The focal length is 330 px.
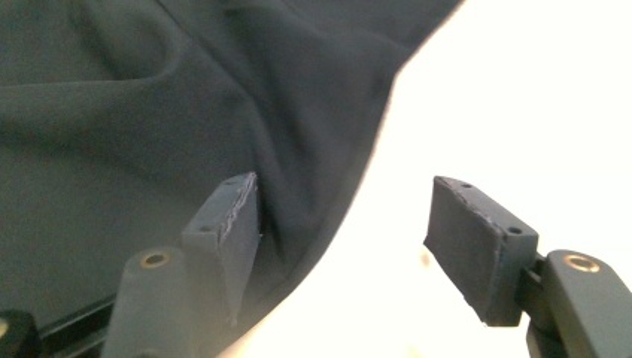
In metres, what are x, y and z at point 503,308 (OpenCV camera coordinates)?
(0.042, 0.029, 0.072)

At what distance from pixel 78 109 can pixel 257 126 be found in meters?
0.07

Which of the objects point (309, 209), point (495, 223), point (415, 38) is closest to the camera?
point (495, 223)

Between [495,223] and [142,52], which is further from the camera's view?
[142,52]

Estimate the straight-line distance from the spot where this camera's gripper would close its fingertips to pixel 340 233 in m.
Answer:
0.01

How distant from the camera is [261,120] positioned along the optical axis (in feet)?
0.44

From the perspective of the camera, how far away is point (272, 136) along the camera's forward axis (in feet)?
0.43

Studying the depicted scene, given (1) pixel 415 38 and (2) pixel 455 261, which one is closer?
(2) pixel 455 261

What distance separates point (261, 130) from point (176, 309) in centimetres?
8.9

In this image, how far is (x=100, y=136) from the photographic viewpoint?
4.85 inches

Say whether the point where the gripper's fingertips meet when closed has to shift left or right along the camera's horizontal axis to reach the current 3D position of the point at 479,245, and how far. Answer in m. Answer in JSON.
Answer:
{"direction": "right", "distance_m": 0.029}

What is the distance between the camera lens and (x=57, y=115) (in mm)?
124

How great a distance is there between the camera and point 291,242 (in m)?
0.11

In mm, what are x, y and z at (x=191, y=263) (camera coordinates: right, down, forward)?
(-25, 17, 64)

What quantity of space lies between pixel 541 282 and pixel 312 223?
0.222 ft

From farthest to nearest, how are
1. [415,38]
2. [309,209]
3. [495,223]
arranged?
1. [415,38]
2. [309,209]
3. [495,223]

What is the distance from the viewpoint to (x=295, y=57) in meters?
0.14

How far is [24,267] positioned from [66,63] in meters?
0.09

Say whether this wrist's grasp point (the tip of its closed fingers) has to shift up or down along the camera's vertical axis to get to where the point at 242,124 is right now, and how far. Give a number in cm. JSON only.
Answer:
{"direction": "up", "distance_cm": 2.9}

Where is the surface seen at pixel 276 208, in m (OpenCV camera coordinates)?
(-0.014, 0.011, 0.116)

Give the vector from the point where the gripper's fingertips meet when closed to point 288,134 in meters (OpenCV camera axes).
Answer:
(-0.020, -0.024, 0.017)

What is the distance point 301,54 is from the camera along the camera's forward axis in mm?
136

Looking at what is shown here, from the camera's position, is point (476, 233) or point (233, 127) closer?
point (476, 233)

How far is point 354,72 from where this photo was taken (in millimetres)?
139

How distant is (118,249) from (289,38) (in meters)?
0.11

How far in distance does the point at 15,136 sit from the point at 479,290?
16.8cm

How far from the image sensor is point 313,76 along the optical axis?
13.4 cm
